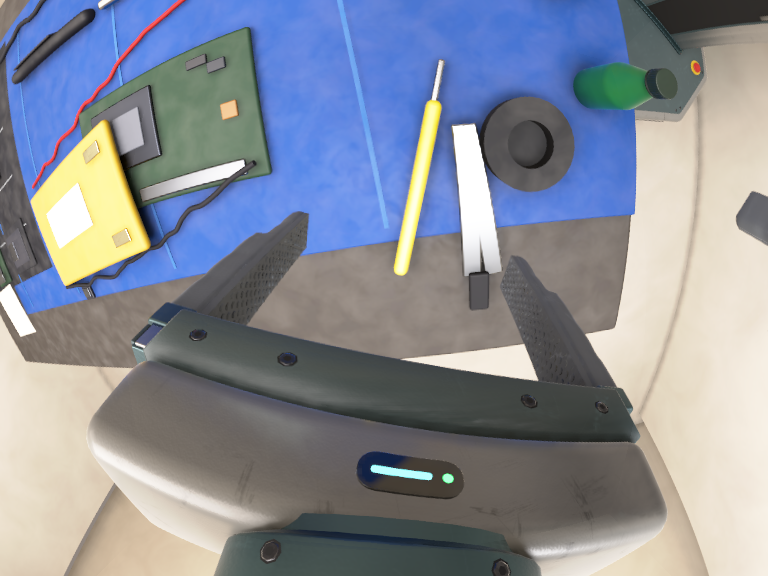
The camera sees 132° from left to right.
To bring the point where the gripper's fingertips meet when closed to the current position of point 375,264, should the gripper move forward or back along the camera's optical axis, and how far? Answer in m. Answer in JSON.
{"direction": "forward", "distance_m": 0.239}

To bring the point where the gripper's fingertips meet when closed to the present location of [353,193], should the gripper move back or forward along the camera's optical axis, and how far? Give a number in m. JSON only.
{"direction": "forward", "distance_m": 0.190}

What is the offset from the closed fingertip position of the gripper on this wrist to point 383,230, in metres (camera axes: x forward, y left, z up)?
(0.209, 0.016, 0.049)

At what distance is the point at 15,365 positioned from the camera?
1.13 metres

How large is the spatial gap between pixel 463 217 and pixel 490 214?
0.111 ft

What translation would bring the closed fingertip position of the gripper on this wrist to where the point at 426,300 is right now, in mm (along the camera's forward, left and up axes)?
(258, -44, -41)

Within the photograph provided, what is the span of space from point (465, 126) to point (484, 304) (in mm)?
237

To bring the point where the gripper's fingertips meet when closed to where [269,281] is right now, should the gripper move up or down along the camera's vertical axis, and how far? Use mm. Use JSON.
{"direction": "down", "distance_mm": 21}

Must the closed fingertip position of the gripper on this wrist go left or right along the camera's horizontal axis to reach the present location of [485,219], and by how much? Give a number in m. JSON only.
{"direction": "right", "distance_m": 0.109}

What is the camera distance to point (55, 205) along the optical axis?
15.72 inches

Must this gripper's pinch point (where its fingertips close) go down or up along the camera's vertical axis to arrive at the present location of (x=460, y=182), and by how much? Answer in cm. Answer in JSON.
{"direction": "up", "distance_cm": 9.8}

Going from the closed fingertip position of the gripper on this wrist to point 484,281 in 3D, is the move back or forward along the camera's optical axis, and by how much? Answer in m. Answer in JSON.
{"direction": "forward", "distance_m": 0.219}

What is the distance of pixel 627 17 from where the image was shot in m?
0.53

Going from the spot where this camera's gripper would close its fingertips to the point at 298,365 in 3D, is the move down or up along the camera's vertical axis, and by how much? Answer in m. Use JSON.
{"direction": "down", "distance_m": 0.041}

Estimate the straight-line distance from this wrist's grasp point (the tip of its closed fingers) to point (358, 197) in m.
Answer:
0.22

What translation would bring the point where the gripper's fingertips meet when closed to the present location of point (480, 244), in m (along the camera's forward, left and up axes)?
(0.202, -0.107, 0.031)

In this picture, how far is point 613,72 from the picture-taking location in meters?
0.22

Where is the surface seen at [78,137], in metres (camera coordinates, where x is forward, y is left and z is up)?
(0.367, 0.536, 0.264)

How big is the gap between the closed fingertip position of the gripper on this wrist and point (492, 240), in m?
0.23

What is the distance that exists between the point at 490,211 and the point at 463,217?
34 millimetres
